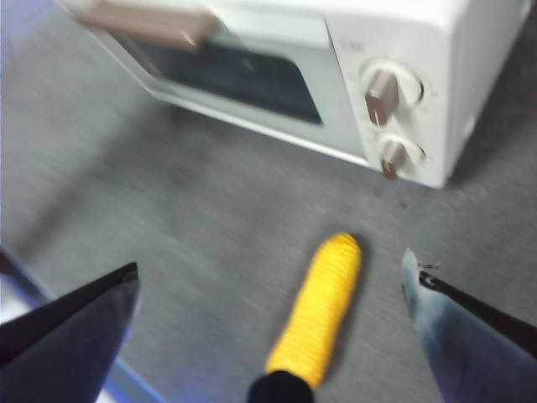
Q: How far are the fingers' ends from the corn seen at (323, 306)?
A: 7.3 inches
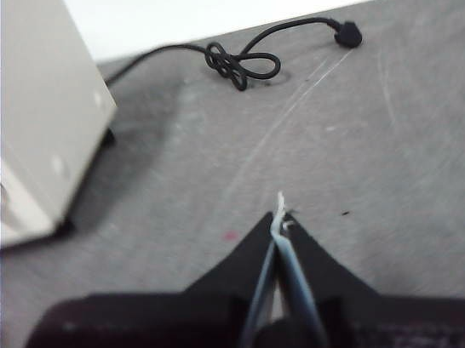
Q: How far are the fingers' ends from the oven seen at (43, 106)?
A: 10.8 inches
